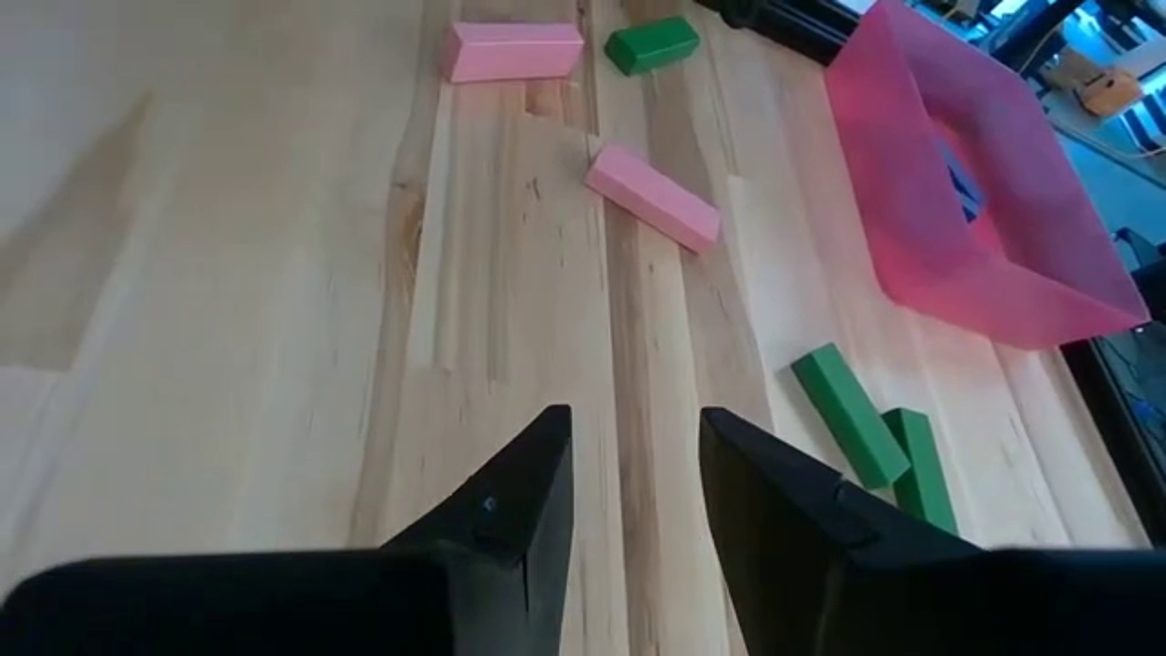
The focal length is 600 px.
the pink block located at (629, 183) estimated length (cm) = 7.3
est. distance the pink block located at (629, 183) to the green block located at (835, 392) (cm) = 14.8
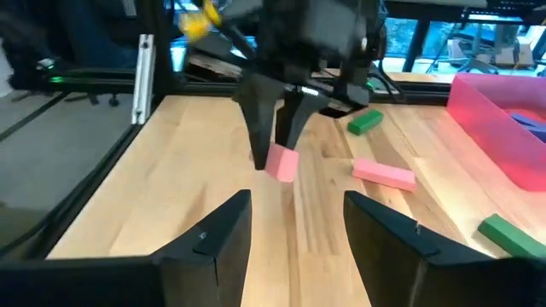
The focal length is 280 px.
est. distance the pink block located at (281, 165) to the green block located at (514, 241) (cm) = 24.3
